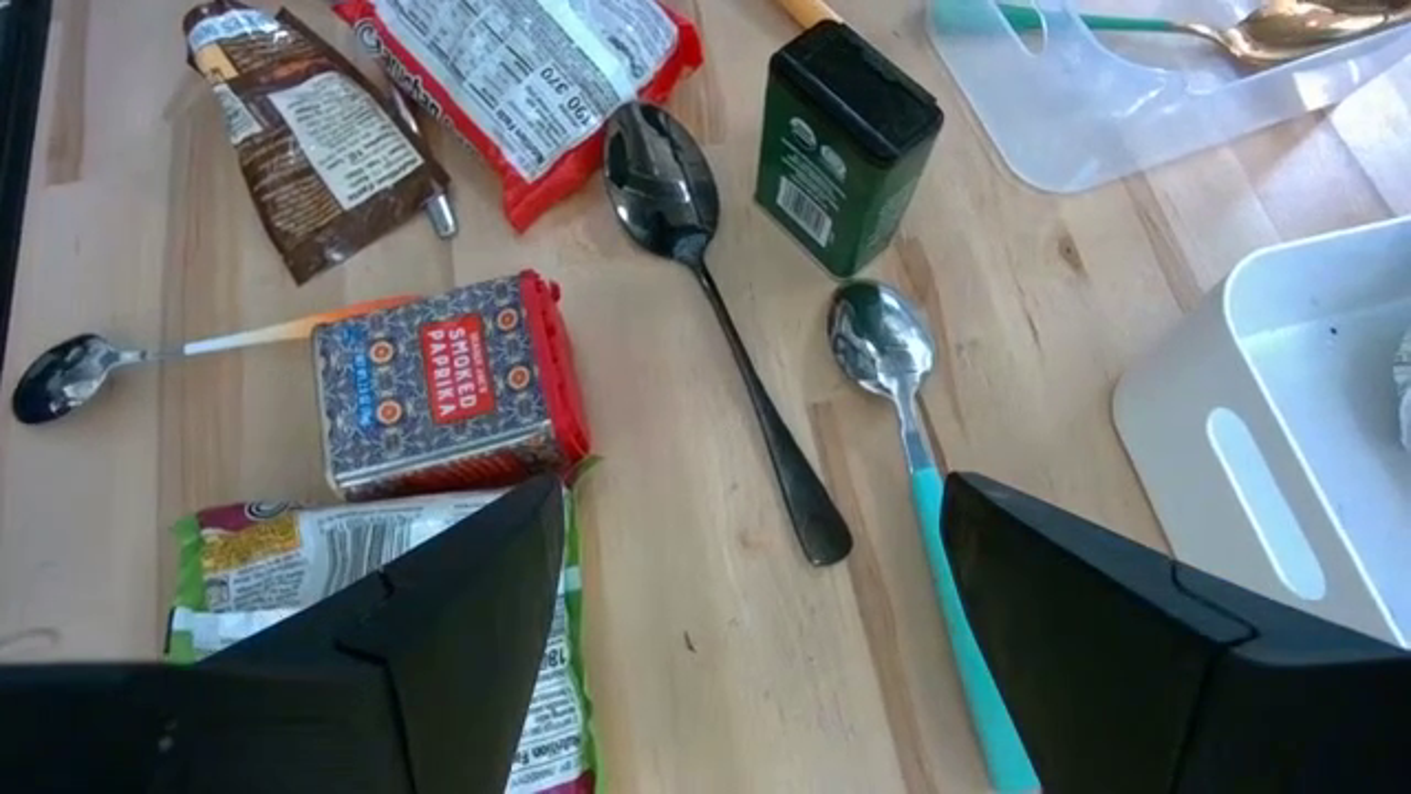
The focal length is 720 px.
dist the green spice tin @ (x=849, y=111) to the teal-handled spoon @ (x=878, y=338) (metres) = 0.090
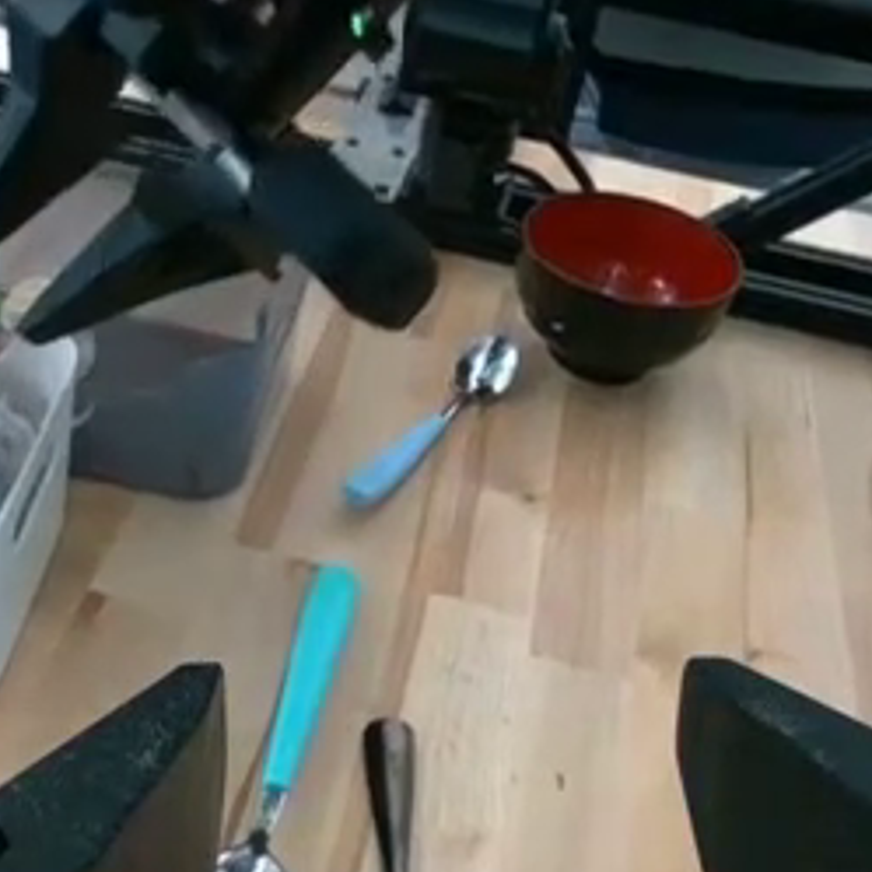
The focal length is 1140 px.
dist the spoon @ (x=492, y=358) to the red bowl @ (x=593, y=292) (metres) = 0.066
